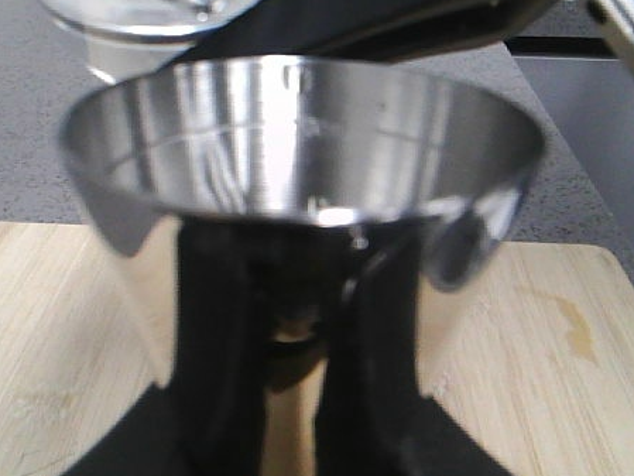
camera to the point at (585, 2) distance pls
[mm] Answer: approximately 104 mm
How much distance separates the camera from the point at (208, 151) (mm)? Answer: approximately 119 mm
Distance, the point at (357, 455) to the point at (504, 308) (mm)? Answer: approximately 203 mm
